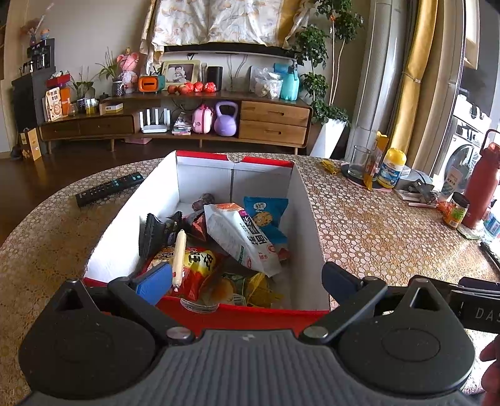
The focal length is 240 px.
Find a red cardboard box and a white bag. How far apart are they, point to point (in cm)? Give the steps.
Red cardboard box: pixel (308, 219), depth ≈ 27.0 cm
White bag: pixel (241, 239), depth ≈ 27.0 cm
Difference across the image ≈ 8.2 cm
Depth difference = 27.0 − 27.0 = 0.0 cm
Total distance = √(difference across the image² + depth difference²) = √(8.2² + 0.0²) = 8.2 cm
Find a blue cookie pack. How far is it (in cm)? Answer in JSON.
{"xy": [266, 212], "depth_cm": 32.0}
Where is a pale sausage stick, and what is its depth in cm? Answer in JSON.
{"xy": [180, 253], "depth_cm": 25.5}
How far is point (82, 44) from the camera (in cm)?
135.2
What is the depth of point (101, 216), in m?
0.38
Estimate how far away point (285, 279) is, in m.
0.31
